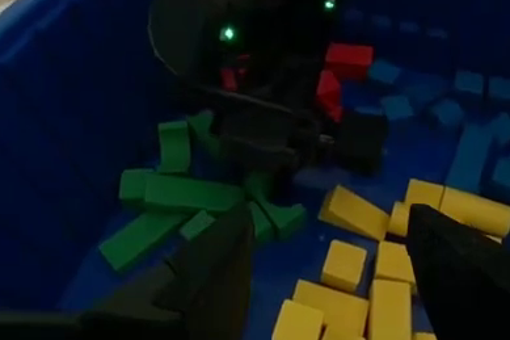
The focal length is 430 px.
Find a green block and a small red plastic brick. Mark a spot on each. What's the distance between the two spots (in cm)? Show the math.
Green block: at (148, 230), depth ≈ 37.6 cm
Small red plastic brick: at (349, 58), depth ≈ 47.4 cm
Gap in the image plane ≈ 25.7 cm
Depth gap = 47.4 − 37.6 = 9.8 cm
Total distance = √(gap in the image plane² + depth gap²) = √(25.7² + 9.8²) = 27.5 cm
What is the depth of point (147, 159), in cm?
42.7
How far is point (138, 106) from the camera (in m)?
0.392
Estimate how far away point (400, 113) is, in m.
0.433
